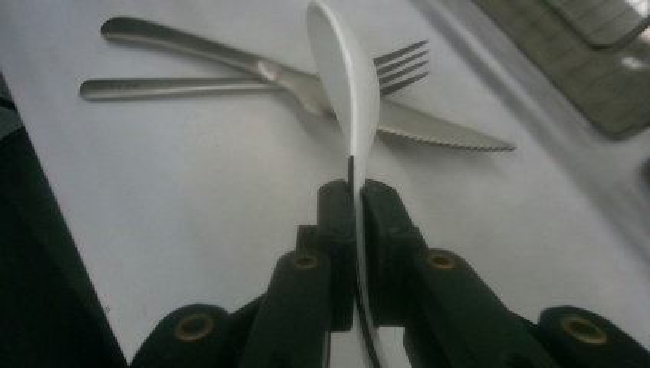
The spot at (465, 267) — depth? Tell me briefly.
Approximately 6.7 centimeters.

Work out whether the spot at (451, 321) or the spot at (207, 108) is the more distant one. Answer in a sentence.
The spot at (207, 108), it's more distant.

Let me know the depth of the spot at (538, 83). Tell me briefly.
Looks like 16.4 centimeters.

